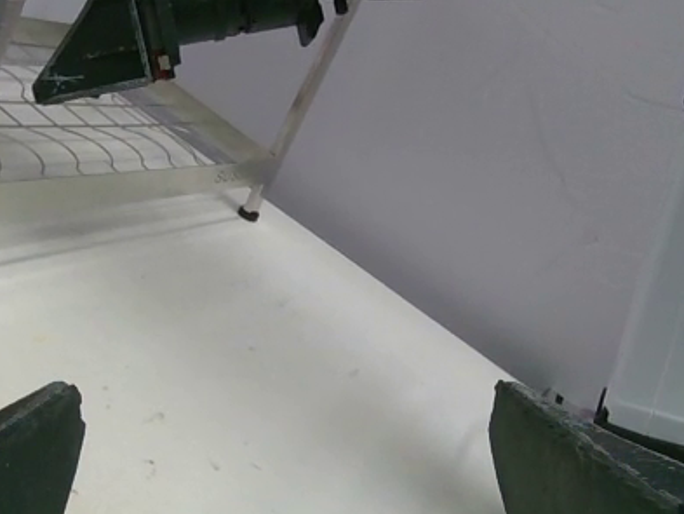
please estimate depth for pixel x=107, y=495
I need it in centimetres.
approximately 35.6 centimetres
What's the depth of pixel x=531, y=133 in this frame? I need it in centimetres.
approximately 73.9 centimetres
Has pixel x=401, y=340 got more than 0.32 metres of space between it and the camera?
yes
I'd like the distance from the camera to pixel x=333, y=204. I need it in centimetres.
approximately 83.7 centimetres
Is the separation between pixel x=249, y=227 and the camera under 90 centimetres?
yes
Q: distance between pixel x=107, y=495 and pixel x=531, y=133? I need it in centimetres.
approximately 56.4 centimetres
